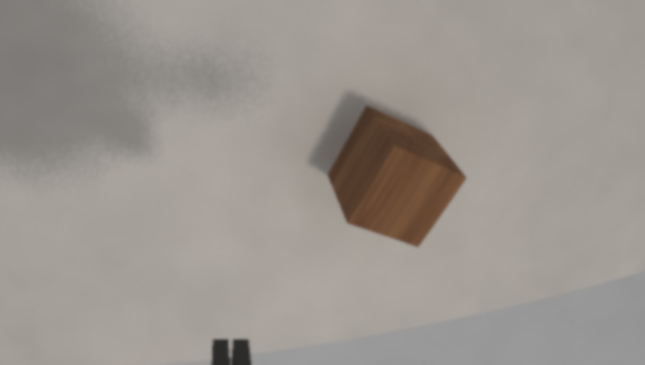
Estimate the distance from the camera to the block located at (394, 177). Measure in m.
Maybe 0.169 metres.
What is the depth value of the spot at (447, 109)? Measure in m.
The camera is 0.197 metres from the spot at (447, 109).
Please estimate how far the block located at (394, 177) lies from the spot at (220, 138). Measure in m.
Estimated: 0.063 metres.
